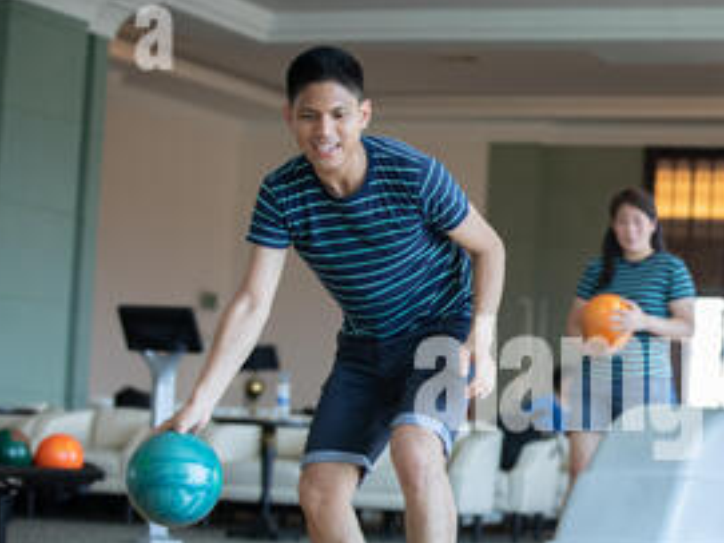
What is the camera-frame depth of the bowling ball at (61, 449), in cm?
700.0
